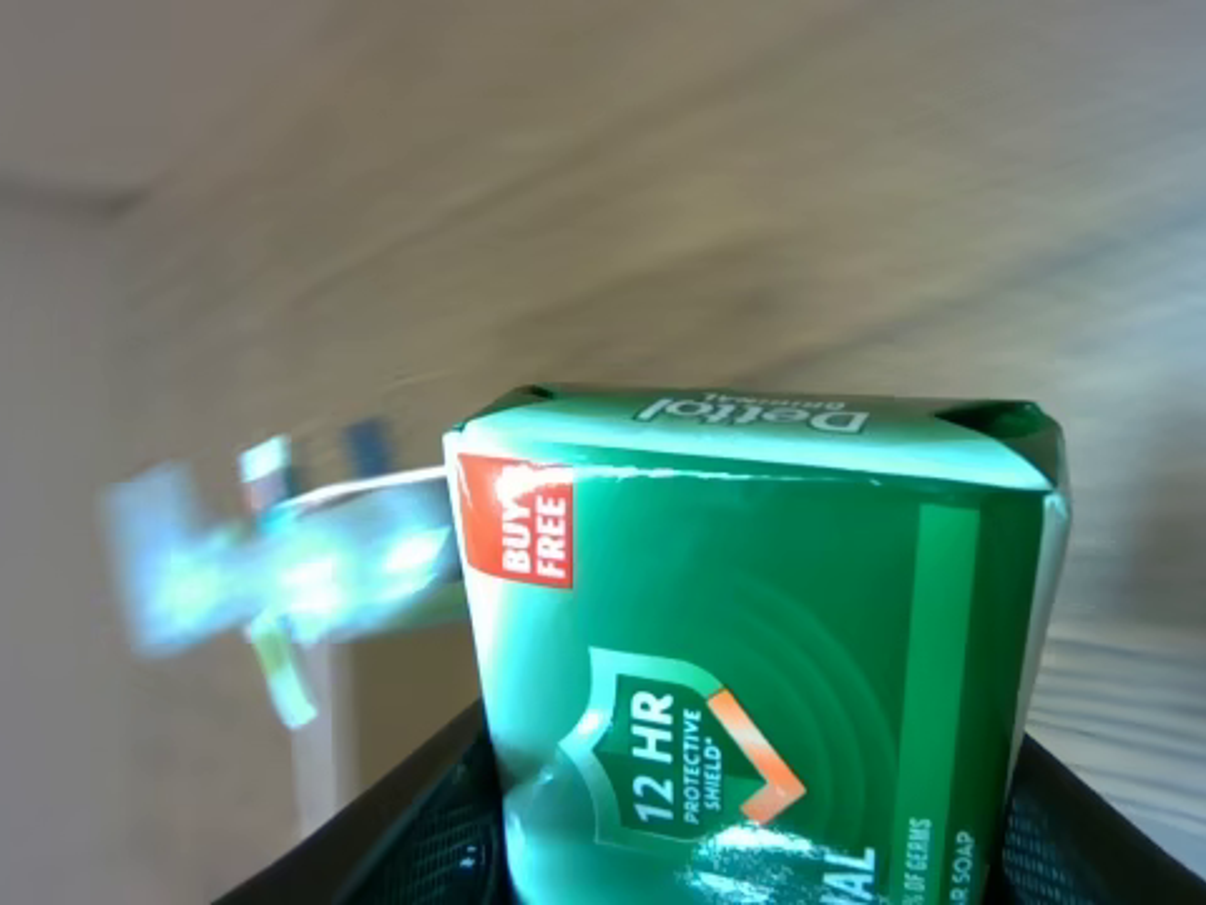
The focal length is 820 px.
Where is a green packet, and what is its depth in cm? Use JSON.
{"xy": [765, 564], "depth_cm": 6.5}
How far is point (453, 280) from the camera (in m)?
0.43
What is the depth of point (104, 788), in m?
0.83
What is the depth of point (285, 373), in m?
0.56
